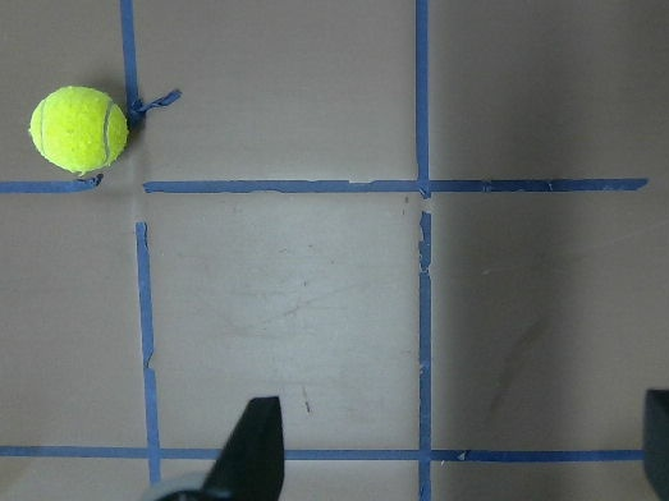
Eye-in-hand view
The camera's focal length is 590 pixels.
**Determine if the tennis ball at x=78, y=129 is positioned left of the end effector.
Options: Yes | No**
Yes

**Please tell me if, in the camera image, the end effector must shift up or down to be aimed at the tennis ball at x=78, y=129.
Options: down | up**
up

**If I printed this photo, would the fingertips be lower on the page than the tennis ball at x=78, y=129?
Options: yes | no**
yes

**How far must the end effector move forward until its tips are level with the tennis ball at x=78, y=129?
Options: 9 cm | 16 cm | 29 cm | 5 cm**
29 cm

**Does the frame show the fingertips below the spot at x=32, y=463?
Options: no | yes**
no

